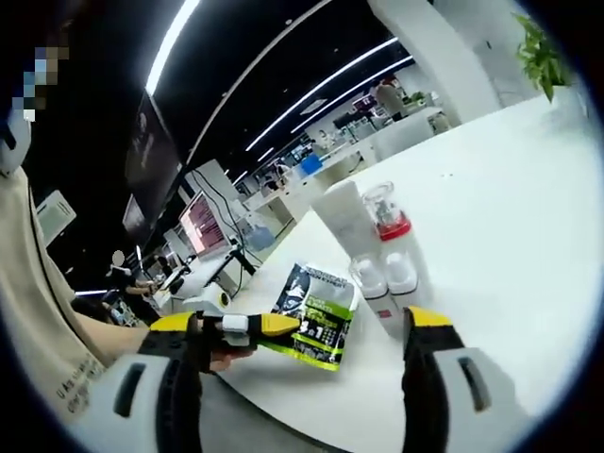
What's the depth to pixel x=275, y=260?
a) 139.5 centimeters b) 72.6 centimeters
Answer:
b
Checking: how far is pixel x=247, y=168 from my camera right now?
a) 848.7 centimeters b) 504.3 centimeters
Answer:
b
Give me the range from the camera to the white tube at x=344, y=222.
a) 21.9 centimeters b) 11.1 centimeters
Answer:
a
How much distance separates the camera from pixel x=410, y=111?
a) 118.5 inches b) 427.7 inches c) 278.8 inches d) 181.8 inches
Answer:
a
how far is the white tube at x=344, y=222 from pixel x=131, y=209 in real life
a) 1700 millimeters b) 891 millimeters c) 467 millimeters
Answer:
a
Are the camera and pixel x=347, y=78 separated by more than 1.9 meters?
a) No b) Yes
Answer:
b
